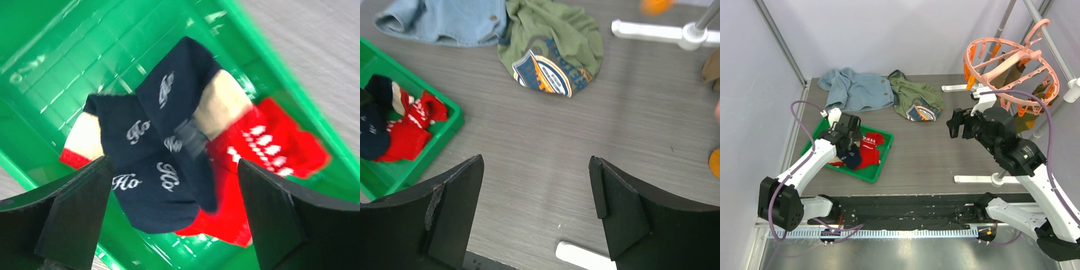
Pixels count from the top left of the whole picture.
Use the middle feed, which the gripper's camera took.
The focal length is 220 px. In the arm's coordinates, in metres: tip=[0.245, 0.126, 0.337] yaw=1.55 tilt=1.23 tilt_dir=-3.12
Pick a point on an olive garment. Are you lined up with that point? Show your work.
Olive garment: at (551, 50)
Going straight down, the gripper lands at: (556, 196)
Offset right in the image ≈ -0.003 m
Offset up in the image ≈ 0.302 m
Image right, in the arm's axes = (cos(yaw), sin(yaw)) = (cos(1.55), sin(1.55)) = (0.021, 1.000)
Image up, in the arm's axes = (-sin(yaw), cos(yaw)) = (-1.000, 0.021)
Move = offset right × image right + offset up × image up = -0.003 × (0.021, 1.000) + 0.302 × (-1.000, 0.021) = (-0.302, 0.003) m
Target = tip + move = (0.245, 0.126) + (-0.302, 0.003) = (-0.057, 0.129) m
Distance to move = √((-0.302)² + 0.003²) = 0.302 m
Lined up (within 0.02 m)? 0.302 ≥ 0.02, so no
